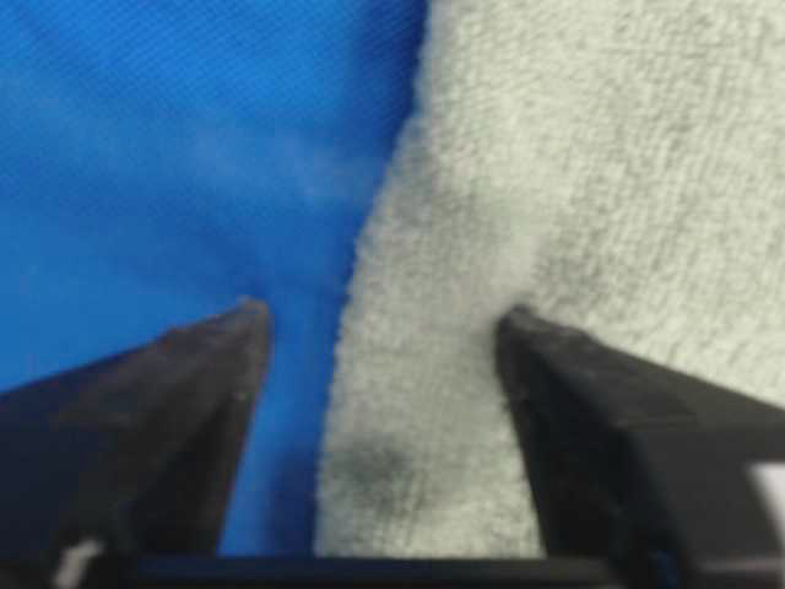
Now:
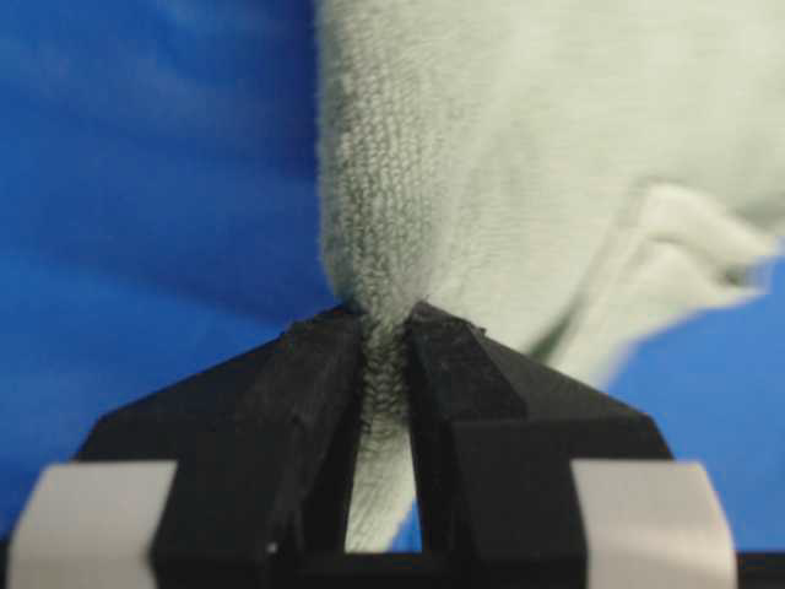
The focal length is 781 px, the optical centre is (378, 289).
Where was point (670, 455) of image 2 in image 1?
on the gripper
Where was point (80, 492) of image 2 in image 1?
moved
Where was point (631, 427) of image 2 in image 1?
on the gripper
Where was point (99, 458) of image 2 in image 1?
on the gripper
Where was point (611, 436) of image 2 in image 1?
on the gripper
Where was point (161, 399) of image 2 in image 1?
on the gripper
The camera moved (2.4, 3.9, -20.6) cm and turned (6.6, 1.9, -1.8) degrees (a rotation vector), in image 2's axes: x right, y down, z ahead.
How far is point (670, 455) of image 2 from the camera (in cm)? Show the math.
Match in image 1: it moves with the camera, so can't triangulate
Estimated depth ≈ 9.6 cm
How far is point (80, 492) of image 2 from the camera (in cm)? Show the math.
Match in image 1: it moved, so can't triangulate
Estimated depth ≈ 9.0 cm
